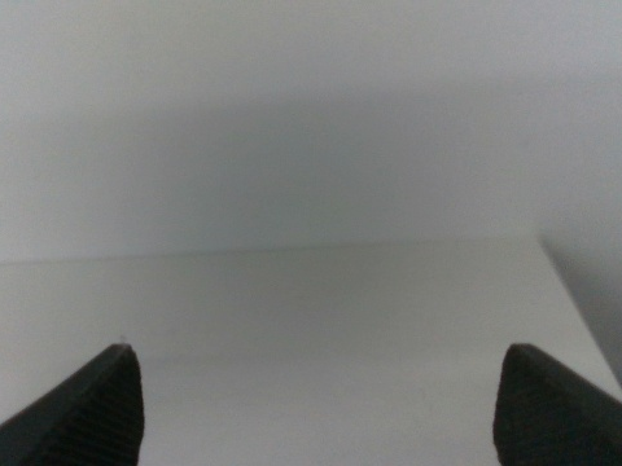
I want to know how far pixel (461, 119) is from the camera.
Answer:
About 61.5 cm from the camera.
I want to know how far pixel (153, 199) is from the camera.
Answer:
About 66.9 cm from the camera.
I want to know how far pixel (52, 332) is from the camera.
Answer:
About 57.7 cm from the camera.
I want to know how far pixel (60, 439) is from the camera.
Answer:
About 8.0 cm from the camera.
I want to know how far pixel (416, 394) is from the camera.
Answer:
About 48.3 cm from the camera.
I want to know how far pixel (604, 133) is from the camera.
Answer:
About 62.0 cm from the camera.
